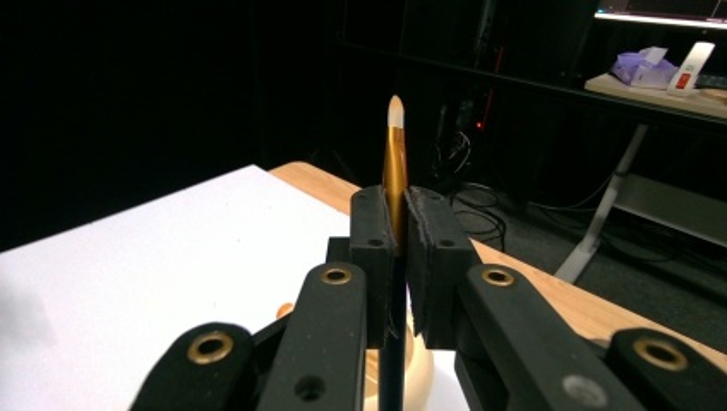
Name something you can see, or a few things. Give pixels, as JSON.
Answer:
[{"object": "paintbrush", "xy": [395, 161]}]

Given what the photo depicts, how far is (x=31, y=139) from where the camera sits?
85.6cm

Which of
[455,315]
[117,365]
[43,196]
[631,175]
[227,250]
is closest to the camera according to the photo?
[455,315]

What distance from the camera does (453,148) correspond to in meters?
1.900

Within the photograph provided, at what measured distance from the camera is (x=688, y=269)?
5.037 feet

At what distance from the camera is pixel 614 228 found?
175.3 cm

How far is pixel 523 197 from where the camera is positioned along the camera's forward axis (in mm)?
1702

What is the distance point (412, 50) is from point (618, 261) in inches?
48.13

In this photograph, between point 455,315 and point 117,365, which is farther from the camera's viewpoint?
point 117,365

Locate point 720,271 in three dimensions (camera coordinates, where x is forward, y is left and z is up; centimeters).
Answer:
(153.1, -147.9, -27.4)

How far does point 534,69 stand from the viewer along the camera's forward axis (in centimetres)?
150.5

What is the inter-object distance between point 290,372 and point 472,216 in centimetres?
182.4

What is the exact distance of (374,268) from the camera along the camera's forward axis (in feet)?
0.254

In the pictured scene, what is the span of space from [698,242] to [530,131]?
0.917 m

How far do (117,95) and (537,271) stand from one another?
1057 millimetres

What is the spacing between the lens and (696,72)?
90.7 cm

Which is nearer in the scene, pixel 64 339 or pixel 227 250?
pixel 64 339

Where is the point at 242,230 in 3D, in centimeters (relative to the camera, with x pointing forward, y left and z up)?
(47.0, 15.1, -3.2)
